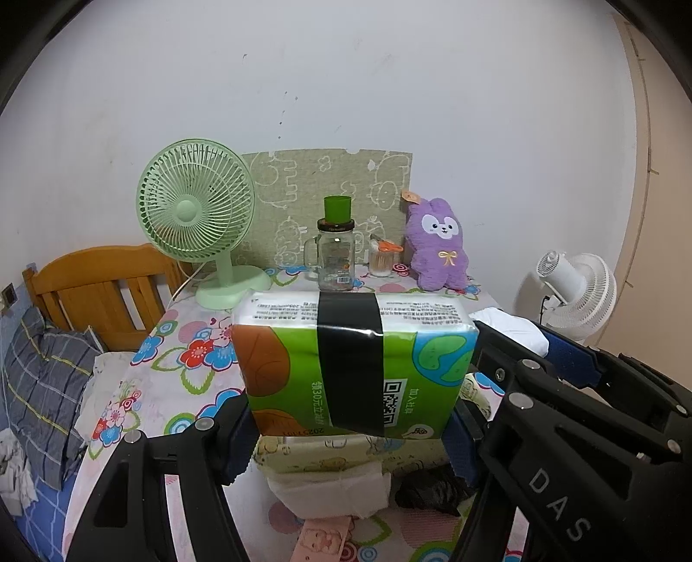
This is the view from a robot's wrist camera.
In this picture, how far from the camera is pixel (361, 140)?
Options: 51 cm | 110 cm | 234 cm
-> 51 cm
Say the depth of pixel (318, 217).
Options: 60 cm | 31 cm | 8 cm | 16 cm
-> 60 cm
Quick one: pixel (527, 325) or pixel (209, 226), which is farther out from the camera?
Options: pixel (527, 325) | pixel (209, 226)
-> pixel (209, 226)
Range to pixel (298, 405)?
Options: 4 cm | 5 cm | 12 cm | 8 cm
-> 8 cm
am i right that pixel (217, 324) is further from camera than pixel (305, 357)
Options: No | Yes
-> Yes
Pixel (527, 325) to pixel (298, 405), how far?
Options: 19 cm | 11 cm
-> 11 cm
